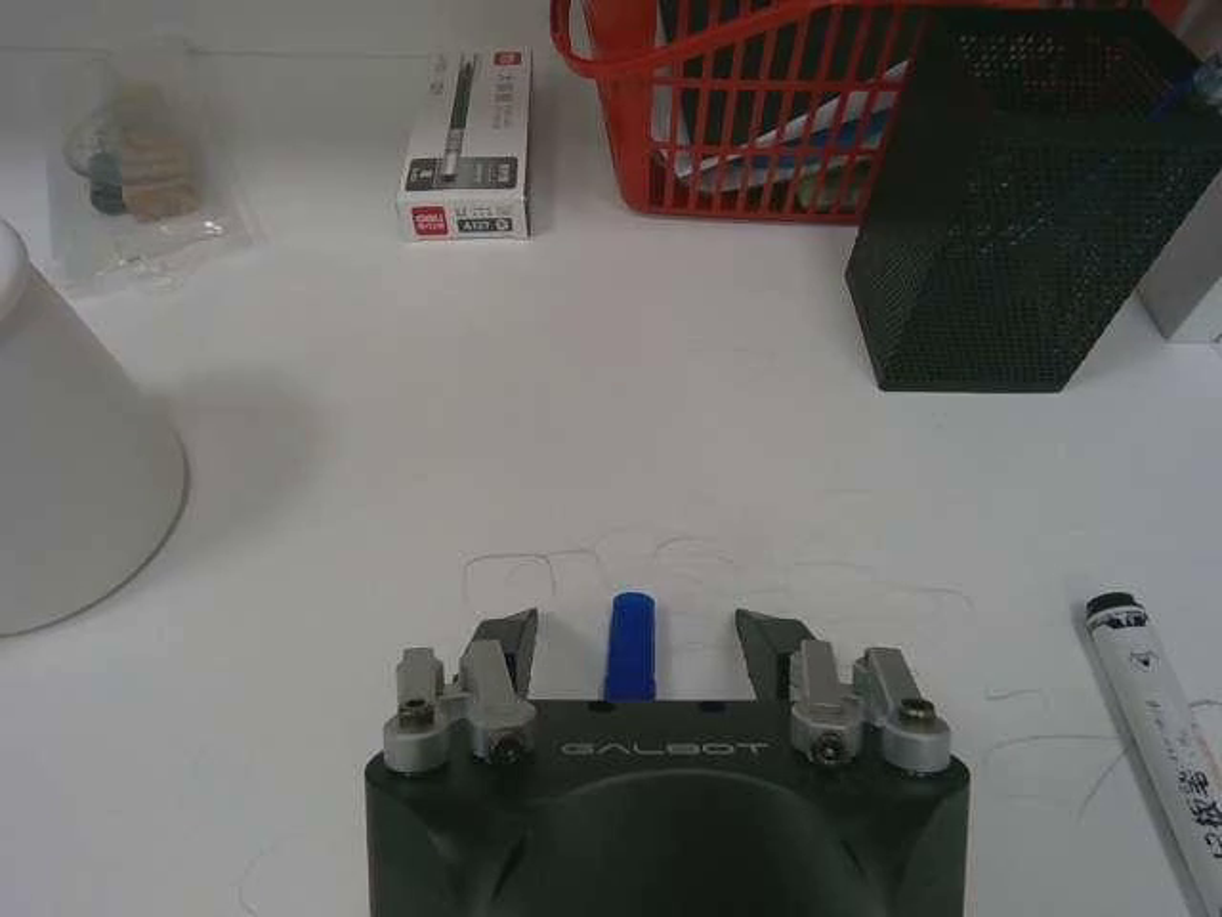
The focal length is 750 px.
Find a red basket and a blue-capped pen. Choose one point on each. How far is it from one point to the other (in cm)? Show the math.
Red basket: pixel (764, 98), depth ≈ 29.0 cm
Blue-capped pen: pixel (631, 648), depth ≈ 20.6 cm
Gap across the image ≈ 20.2 cm
Depth gap = 29.0 - 20.6 = 8.4 cm
Distance = √(gap across the image² + depth gap²) = √(20.2² + 8.4²) = 21.9 cm
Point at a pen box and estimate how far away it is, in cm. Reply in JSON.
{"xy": [468, 144], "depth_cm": 34.8}
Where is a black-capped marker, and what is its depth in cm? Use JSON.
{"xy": [1150, 726], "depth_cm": 19.6}
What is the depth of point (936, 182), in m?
0.23
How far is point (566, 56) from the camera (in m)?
0.29
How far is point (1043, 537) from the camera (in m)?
0.25
